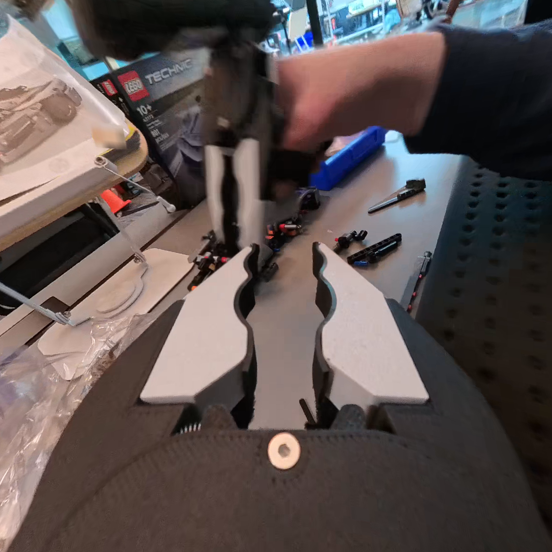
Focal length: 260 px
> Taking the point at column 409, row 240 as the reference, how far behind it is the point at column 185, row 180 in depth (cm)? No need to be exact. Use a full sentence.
The depth gap between the point at column 409, row 240 and the farther point at column 185, row 180 is 28 centimeters.
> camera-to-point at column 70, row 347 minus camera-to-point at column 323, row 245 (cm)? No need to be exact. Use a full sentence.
The depth gap between the point at column 323, row 245 and the farther point at column 70, row 347 is 24 centimeters.
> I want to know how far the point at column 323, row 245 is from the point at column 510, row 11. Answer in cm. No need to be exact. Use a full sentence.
In the real scene, the point at column 323, row 245 and the point at column 510, row 11 are separated by 212 centimeters, point to point.
